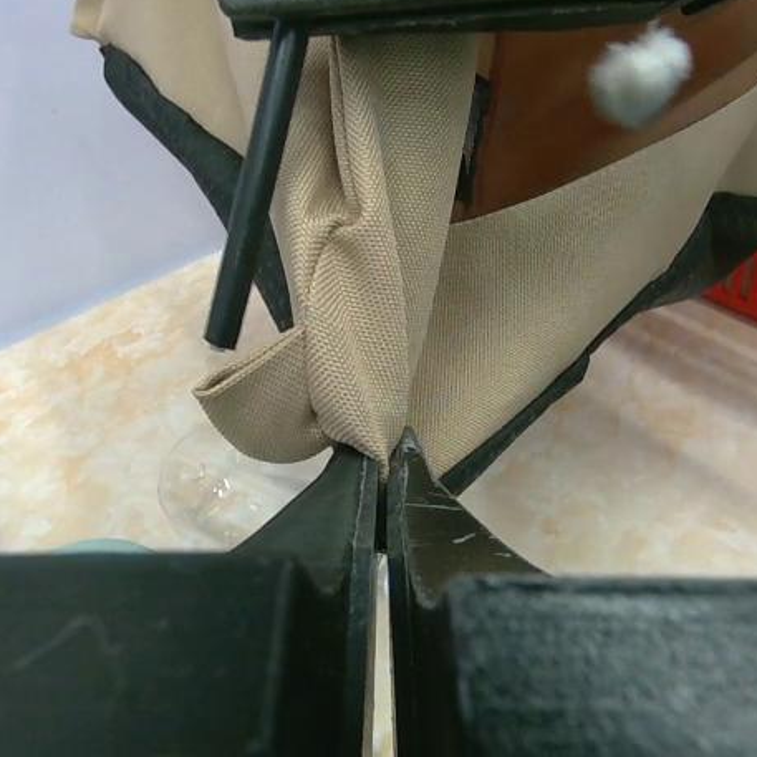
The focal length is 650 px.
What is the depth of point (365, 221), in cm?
11.3
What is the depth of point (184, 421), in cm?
52.2
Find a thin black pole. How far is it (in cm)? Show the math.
Pixel: (257, 181)
Endpoints: (218, 346), (293, 27)
Apparent span = √((293 - 218)² + (346 - 27)²) = 328 px
True span ≈ 5.3 cm
Depth = focal length · true span / apparent span = 650 · 5.3 / 328 = 10.5 cm
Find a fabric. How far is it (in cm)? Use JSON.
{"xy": [414, 317], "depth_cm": 12.7}
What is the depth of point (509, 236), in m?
0.168
